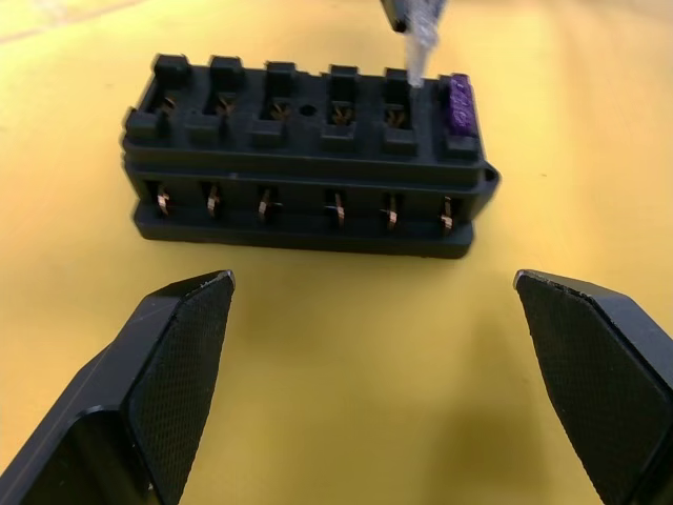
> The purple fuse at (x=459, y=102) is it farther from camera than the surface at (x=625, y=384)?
Yes
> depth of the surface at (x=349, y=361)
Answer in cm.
10.2 cm
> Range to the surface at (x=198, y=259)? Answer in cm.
12.0 cm
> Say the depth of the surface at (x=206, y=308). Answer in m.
0.083 m
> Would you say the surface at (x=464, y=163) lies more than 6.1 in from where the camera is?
No
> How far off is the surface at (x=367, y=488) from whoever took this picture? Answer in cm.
8.6 cm
